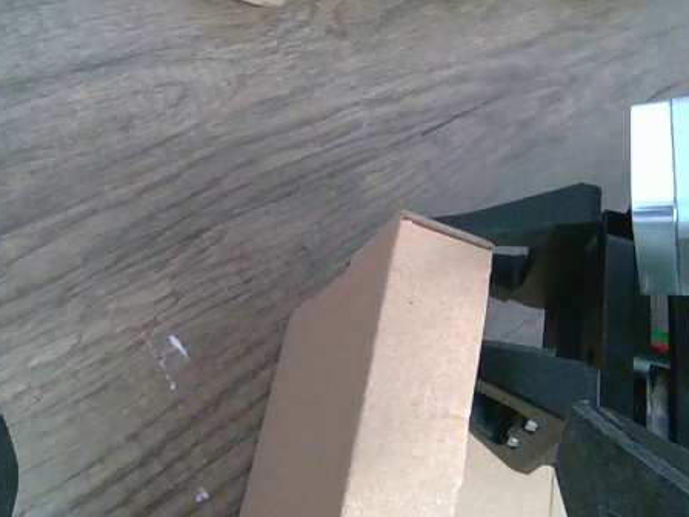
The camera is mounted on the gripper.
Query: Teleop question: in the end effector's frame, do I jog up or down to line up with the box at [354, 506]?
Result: Down.
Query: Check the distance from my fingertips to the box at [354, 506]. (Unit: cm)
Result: About 5.9 centimetres.
